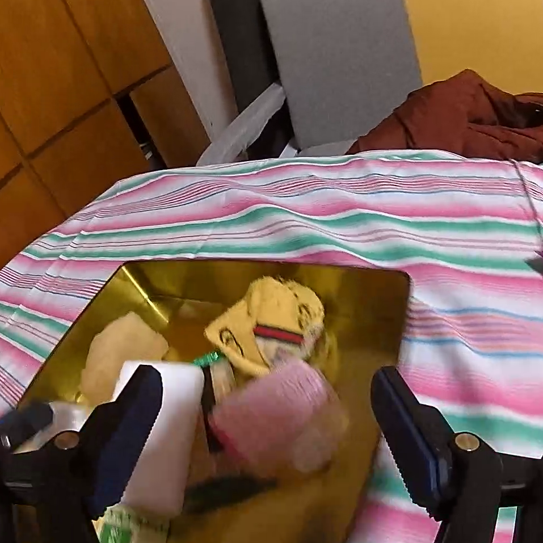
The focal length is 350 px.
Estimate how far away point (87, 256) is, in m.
0.495
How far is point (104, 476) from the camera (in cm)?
6.5
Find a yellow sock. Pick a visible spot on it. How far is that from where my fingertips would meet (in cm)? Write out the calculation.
Where the fingertips would meet: pixel (267, 371), depth ≈ 12.9 cm
Yellow sock: pixel (272, 324), depth ≈ 21.1 cm
Forward = object depth - fingertip depth = 21.1 - 12.9 = 8.2 cm
Right of the fingertips ≈ 0.4 cm
Down from the fingertips ≈ -0.7 cm
Total distance = sqrt(forward^2 + right^2 + down^2) = sqrt(8.2^2 + 0.4^2 + (-0.7)^2) = 8.2 cm
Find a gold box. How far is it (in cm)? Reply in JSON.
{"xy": [147, 290], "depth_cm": 34.5}
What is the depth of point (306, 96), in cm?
84.9
